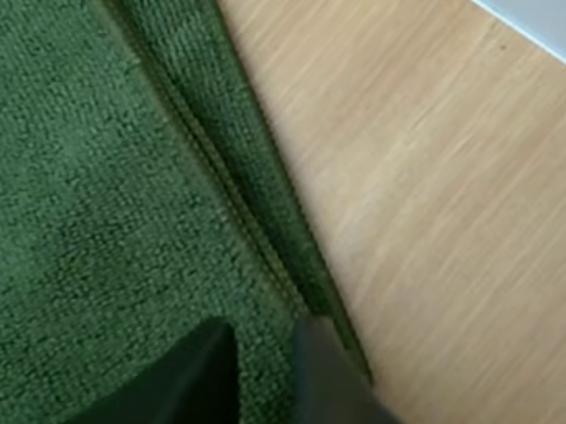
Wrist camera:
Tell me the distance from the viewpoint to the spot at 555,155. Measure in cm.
15.3 cm
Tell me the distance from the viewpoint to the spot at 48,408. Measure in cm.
14.2 cm
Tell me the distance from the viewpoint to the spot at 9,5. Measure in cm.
17.6 cm
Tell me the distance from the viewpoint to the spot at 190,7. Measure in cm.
18.2 cm
